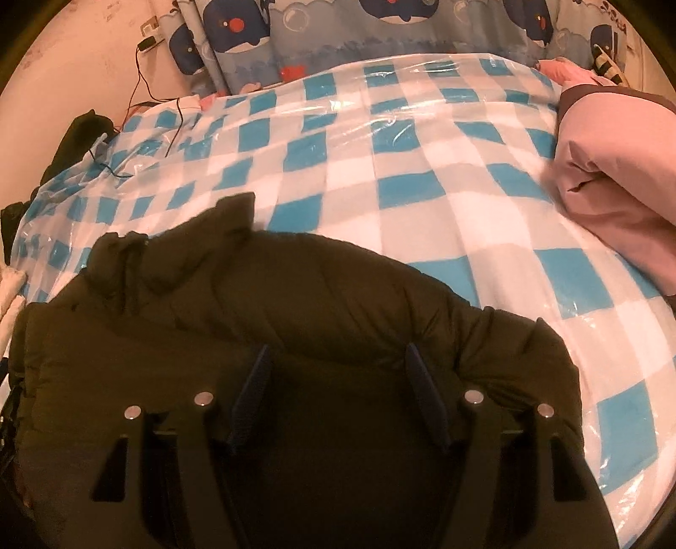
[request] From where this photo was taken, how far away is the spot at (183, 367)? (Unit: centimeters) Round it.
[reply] 12 cm
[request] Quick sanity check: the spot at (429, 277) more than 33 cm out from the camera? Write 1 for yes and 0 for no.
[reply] 0
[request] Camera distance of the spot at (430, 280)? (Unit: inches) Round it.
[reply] 5 in
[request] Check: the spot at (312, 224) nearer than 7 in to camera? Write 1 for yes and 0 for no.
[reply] 0
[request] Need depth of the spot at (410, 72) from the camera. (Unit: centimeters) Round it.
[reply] 33 cm
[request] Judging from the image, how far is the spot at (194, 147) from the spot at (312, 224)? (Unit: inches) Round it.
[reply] 14 in
